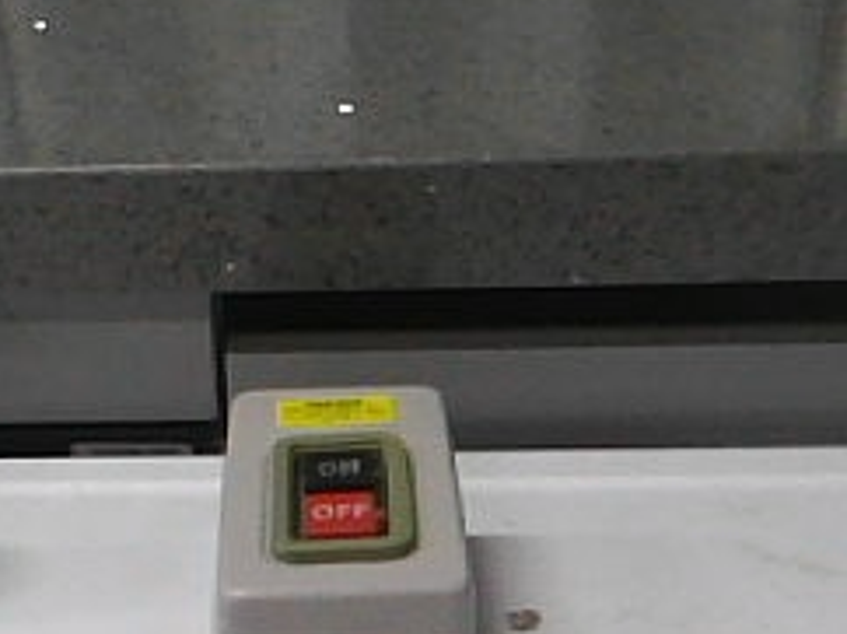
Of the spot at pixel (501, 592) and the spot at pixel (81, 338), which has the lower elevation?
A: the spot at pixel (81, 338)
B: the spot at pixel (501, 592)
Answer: B
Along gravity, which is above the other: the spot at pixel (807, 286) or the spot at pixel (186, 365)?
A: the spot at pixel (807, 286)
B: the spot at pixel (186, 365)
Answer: A
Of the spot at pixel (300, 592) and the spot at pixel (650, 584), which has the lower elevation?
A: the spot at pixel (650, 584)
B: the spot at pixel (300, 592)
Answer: A
